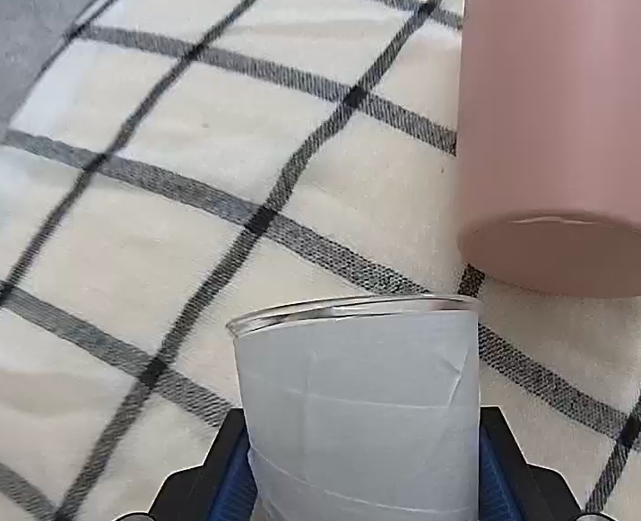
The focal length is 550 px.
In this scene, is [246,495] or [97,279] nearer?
[246,495]

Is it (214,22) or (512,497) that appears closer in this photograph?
(512,497)

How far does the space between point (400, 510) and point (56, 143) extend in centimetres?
16.1

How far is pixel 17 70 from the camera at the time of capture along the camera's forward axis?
34.25 inches

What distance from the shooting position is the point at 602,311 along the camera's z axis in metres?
0.142

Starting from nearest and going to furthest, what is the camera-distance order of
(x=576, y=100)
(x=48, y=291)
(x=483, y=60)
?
(x=576, y=100), (x=483, y=60), (x=48, y=291)

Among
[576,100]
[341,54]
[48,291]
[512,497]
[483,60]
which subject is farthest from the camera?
[341,54]

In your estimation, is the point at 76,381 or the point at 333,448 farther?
the point at 76,381

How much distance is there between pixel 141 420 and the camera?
5.41 inches

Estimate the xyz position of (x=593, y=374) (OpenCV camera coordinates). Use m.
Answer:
(0.075, 0.031, 0.136)

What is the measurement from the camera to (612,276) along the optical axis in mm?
119

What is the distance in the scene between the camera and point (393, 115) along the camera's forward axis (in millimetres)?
169

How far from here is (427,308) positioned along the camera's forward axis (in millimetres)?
93

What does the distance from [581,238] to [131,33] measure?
0.176 meters

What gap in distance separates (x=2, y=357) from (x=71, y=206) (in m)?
0.052

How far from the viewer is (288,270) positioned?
0.497 feet

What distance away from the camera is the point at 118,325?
0.148 m

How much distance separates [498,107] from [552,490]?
81 mm

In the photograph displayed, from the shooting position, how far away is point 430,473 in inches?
3.50

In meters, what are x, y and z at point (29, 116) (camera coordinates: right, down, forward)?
(-0.109, -0.054, 0.181)

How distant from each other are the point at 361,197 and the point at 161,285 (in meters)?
0.062

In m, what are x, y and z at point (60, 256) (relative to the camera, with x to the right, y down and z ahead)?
(-0.081, -0.002, 0.157)
